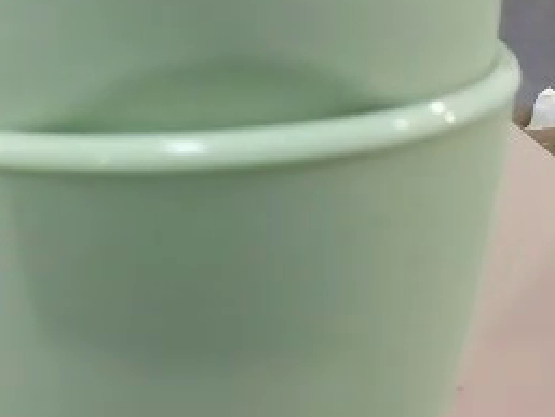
distance from camera to pixel (x=271, y=409)	0.070 m
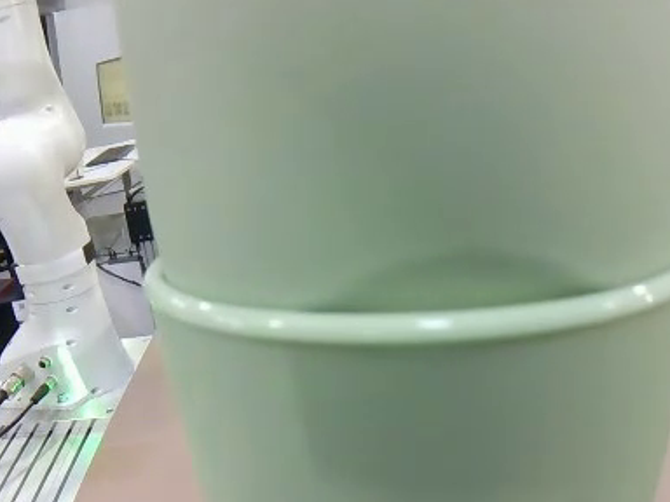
distance from camera to the green cups at (x=423, y=422)	0.060 m
